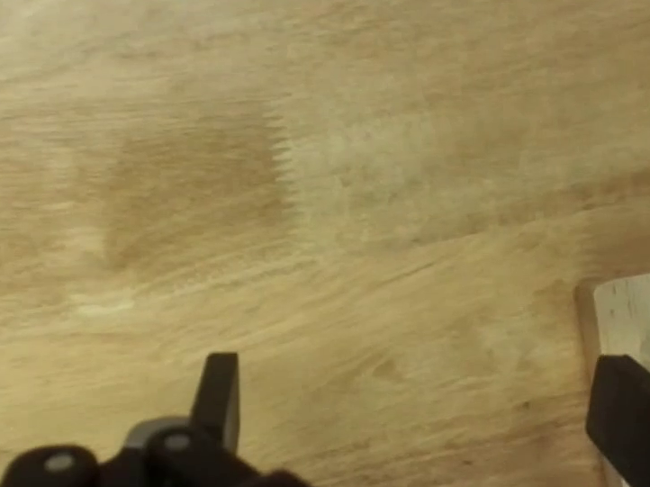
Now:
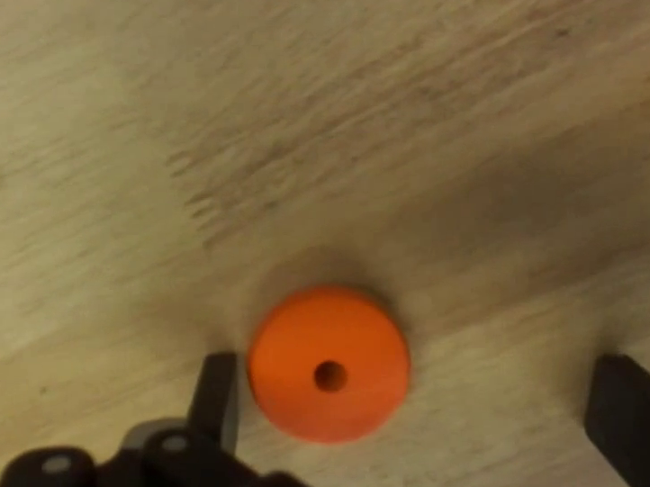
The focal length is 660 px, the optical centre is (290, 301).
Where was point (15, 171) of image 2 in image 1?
hidden
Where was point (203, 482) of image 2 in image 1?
on the gripper
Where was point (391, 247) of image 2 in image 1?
out of view
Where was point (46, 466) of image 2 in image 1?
on the gripper
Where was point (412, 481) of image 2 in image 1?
out of view
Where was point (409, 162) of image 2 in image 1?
out of view
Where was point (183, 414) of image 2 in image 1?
on the gripper
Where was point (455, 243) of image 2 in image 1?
out of view
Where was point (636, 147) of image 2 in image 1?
out of view
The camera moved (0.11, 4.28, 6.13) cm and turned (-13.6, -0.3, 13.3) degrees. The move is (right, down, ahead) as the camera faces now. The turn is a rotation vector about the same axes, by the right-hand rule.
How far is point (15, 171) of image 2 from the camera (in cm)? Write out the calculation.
Same point in image 1: hidden, so can't triangulate
Estimated depth ≈ 14.4 cm
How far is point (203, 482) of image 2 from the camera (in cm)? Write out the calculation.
Same point in image 1: it moves with the camera, so can't triangulate
Estimated depth ≈ 10.4 cm
